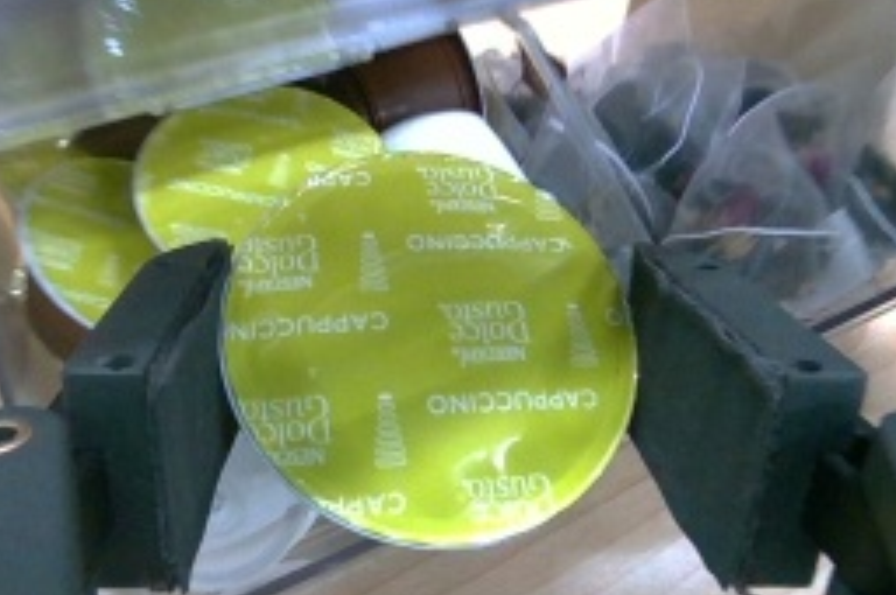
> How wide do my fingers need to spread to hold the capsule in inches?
2.1 inches
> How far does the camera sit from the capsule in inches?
3.7 inches
